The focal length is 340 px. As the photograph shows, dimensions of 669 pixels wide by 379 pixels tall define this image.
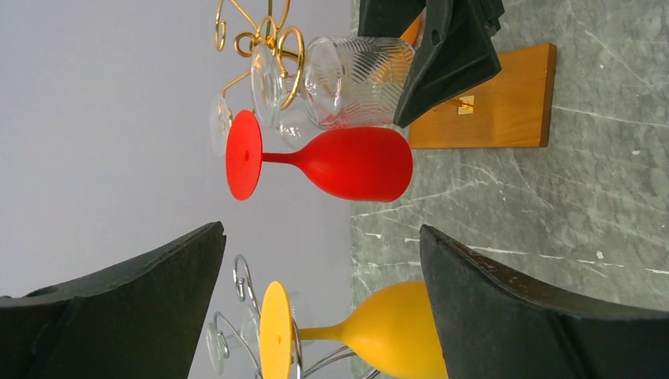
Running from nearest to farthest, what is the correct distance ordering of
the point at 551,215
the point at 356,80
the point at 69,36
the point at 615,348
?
the point at 615,348 → the point at 356,80 → the point at 551,215 → the point at 69,36

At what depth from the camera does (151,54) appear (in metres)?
0.535

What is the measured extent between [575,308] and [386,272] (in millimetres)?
592

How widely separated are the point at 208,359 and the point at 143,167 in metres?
0.341

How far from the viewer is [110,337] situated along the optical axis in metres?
0.075

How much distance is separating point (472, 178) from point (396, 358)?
321 millimetres

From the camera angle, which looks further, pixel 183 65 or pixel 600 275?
pixel 183 65

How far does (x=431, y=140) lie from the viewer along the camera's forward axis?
20.86 inches

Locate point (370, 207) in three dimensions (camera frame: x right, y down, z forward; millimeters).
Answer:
(73, 31, 680)

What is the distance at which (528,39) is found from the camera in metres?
0.426

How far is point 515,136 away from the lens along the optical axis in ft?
1.384

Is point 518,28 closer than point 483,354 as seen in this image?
No

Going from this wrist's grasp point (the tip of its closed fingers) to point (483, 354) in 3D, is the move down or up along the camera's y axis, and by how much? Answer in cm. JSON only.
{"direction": "down", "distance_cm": 2.4}

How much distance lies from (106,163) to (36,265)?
16.2 centimetres

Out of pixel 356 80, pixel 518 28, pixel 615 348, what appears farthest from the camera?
pixel 518 28

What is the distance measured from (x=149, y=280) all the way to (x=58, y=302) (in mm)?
27

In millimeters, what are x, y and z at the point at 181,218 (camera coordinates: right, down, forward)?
(-251, 44, 561)

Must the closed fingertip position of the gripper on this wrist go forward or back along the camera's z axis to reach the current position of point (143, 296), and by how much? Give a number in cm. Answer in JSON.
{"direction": "back", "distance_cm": 6.2}

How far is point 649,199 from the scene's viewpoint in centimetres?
32.9

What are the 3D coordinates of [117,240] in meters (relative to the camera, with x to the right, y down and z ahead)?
(-0.327, 0.073, 0.510)

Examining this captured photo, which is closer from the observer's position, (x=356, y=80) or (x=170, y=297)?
(x=170, y=297)

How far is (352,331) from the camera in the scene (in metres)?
0.258

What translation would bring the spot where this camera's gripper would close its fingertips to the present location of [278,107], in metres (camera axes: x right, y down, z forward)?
(-0.033, -0.077, 0.091)

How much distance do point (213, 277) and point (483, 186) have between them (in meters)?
0.429

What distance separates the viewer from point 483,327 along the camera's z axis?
0.283 ft

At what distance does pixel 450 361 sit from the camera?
111 mm

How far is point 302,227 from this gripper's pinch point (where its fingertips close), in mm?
539
